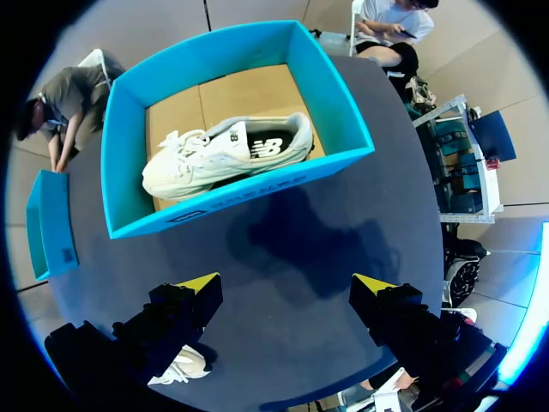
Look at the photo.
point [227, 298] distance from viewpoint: 0.308 metres
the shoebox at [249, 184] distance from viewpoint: 0.180 metres
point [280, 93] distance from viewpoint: 0.323 metres
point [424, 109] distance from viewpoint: 1.085 metres
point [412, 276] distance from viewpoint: 0.369 metres
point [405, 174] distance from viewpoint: 0.369 metres
